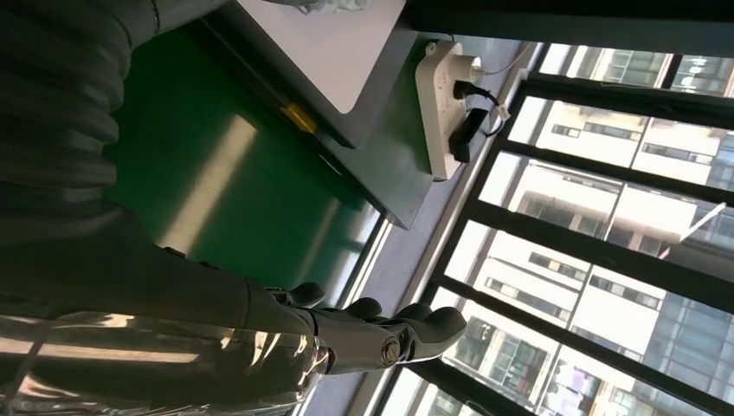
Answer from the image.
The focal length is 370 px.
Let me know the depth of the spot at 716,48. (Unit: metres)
0.30 m
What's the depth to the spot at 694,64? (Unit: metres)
3.04 m
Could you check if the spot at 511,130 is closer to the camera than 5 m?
Yes
